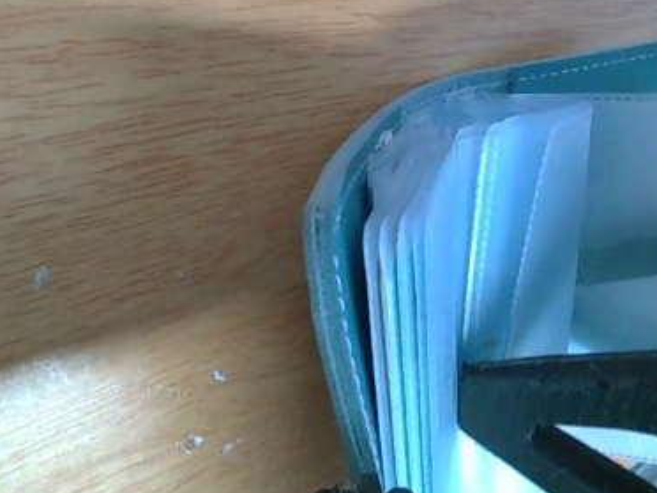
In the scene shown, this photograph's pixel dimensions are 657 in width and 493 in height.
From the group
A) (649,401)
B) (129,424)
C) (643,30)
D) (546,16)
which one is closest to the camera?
(649,401)

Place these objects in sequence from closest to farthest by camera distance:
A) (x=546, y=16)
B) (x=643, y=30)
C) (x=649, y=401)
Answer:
(x=649, y=401) < (x=546, y=16) < (x=643, y=30)

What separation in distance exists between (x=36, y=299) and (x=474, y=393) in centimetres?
7.8

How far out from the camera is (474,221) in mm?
124

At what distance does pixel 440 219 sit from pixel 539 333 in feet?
0.16

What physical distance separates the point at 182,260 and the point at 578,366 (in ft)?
0.23

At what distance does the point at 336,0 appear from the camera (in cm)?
12.9

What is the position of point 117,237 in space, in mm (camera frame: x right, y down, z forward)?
(-34, -1, 115)

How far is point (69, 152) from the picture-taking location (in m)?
0.11

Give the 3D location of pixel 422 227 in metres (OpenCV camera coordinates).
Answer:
(0.015, -0.003, 0.108)

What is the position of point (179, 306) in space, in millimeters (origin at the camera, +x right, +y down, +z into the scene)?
(-27, 11, 125)

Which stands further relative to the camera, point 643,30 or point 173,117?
point 643,30

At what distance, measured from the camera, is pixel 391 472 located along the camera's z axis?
0.392 feet

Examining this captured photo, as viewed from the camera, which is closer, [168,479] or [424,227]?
[424,227]

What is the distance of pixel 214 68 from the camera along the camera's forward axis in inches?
4.62

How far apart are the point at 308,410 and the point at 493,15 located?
0.319ft

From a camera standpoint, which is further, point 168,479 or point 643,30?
point 643,30

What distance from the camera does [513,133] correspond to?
0.412ft

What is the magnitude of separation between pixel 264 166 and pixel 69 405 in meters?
0.05

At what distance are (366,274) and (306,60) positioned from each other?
0.134ft

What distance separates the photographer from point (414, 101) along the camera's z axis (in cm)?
14.1

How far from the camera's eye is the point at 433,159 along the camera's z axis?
0.12 metres

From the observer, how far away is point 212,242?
0.413 feet
